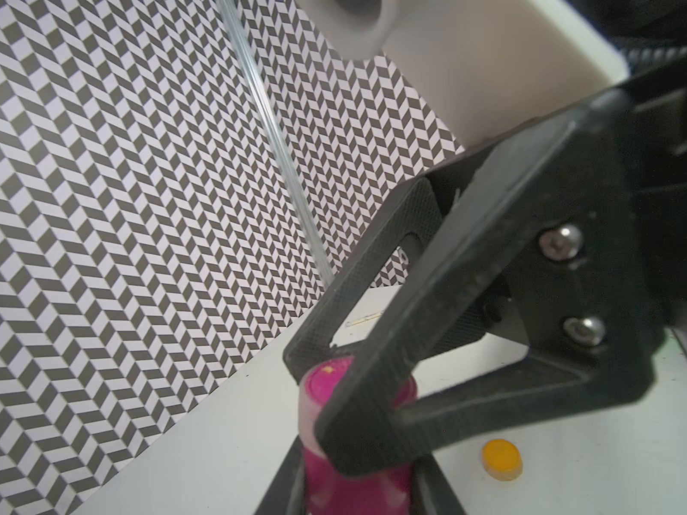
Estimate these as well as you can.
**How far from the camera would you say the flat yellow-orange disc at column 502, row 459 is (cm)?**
24.6 cm.

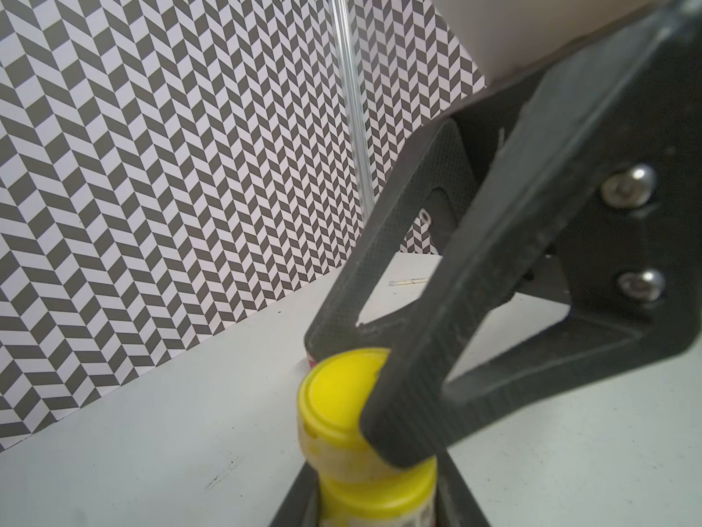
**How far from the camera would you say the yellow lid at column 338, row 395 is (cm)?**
6.7 cm.

